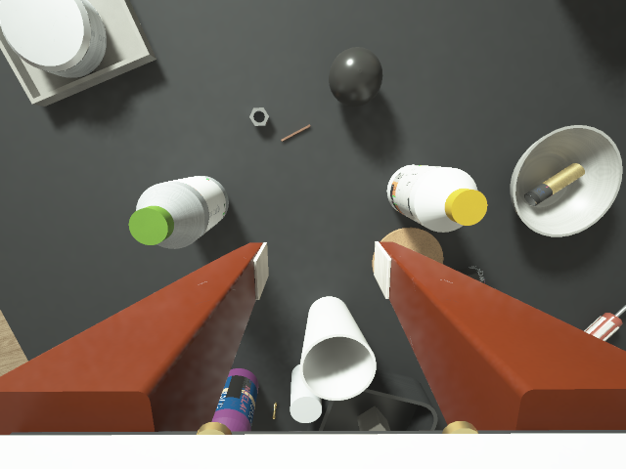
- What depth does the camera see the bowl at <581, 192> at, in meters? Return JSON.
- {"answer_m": 0.391}
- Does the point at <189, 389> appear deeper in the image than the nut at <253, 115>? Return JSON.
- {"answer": false}
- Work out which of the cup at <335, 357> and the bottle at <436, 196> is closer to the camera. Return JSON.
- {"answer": "bottle"}
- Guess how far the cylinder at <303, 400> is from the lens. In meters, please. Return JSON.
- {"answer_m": 0.389}
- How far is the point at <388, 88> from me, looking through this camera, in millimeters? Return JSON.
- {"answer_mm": 367}
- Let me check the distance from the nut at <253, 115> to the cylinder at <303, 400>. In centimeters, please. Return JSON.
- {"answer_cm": 34.4}
